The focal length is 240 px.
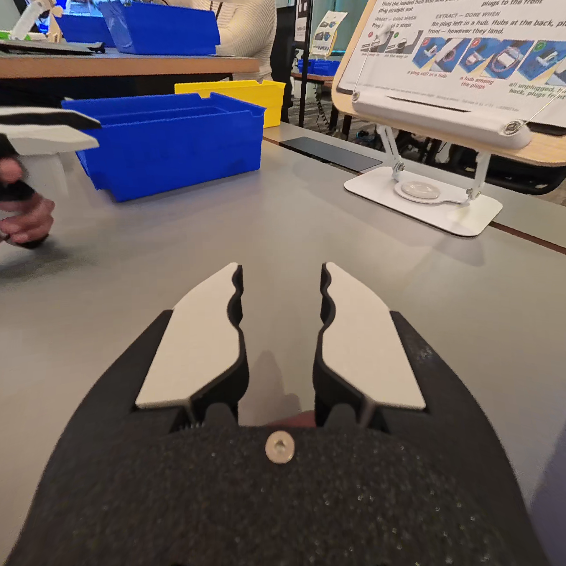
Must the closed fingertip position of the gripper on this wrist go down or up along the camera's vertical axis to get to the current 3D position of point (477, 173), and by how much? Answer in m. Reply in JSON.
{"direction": "up", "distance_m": 0.137}

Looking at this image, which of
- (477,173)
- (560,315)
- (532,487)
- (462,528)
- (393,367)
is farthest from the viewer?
(477,173)

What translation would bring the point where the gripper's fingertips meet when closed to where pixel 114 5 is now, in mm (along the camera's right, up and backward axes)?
(-459, 747, -503)

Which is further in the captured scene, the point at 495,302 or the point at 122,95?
the point at 122,95

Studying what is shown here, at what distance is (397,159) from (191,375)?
0.509 meters

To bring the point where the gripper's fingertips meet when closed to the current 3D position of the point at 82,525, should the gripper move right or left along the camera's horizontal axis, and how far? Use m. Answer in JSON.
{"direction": "left", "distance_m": 0.033}

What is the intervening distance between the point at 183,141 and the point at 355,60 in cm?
28.0

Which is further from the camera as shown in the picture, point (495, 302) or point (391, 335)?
point (495, 302)

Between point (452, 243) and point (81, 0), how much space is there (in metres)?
4.120

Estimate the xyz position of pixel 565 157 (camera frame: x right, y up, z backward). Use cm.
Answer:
(25.5, 11.4, -21.4)

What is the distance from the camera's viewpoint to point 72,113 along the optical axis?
23.8 cm

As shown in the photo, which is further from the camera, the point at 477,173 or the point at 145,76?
the point at 145,76

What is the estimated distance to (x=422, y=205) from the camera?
38.5 cm

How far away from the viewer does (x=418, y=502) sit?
4.2cm

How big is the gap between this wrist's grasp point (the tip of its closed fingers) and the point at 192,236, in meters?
0.212

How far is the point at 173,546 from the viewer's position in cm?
3.8

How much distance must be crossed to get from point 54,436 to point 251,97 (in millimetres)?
768

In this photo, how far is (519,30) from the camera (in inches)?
9.11

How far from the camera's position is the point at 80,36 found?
1.108m

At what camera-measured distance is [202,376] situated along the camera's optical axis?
0.221ft

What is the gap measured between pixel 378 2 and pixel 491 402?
0.492 meters

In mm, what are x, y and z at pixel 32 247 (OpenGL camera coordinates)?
(-288, 41, -273)

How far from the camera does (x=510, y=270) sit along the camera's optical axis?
0.924 feet

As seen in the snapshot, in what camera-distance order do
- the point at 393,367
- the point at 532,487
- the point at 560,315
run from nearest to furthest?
1. the point at 393,367
2. the point at 532,487
3. the point at 560,315

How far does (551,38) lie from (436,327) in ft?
0.936

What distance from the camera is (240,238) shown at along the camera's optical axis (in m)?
0.312

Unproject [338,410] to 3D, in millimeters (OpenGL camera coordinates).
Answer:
(14, -32, -59)
